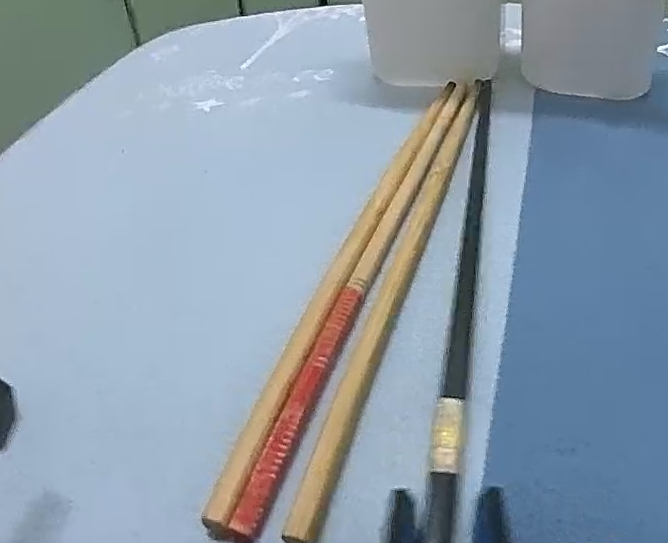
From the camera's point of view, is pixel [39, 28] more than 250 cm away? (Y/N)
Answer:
N
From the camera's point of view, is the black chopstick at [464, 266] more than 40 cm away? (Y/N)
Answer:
N
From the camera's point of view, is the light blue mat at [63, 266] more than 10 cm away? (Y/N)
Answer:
Y
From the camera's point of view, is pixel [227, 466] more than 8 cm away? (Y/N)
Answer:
Y
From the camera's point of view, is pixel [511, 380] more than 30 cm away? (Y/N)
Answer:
N
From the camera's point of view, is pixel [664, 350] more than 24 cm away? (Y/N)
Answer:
N
